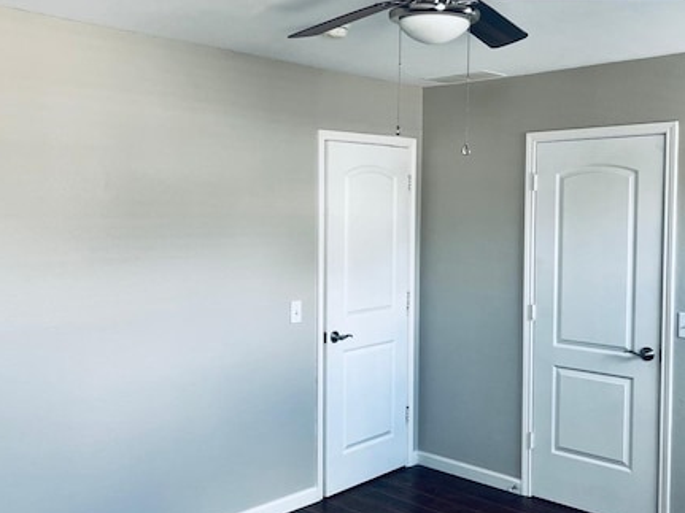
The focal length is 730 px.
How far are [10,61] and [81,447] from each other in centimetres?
166

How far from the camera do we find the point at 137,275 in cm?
332

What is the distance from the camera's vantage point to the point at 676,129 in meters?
3.69

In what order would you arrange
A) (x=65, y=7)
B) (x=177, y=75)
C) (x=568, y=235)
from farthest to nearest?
(x=568, y=235) > (x=177, y=75) > (x=65, y=7)

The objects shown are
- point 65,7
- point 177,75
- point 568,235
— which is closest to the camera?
point 65,7

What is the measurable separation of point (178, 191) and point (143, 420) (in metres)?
1.09

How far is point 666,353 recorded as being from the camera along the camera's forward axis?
12.3ft

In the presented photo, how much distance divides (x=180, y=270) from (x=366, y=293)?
134 centimetres

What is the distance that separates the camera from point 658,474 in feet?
12.5

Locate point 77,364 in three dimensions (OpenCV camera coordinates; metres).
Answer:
(-1.15, 0.47, 3.13)

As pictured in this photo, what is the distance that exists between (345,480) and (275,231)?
160cm

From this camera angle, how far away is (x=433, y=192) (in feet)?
15.5

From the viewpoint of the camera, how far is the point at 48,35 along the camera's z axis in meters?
2.97

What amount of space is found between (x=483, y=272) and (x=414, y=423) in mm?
1125

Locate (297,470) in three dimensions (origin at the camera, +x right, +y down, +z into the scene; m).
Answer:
(-0.25, 1.21, 4.11)

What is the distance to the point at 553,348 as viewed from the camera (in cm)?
420

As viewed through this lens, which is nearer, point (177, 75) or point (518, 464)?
point (177, 75)

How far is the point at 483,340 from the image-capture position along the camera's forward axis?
4507 millimetres

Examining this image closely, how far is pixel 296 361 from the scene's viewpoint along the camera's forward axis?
4070 millimetres

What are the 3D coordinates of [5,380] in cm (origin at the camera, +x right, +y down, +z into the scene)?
(-136, 50, 290)

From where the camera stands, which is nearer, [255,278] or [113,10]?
[113,10]

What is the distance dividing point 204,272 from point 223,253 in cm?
15
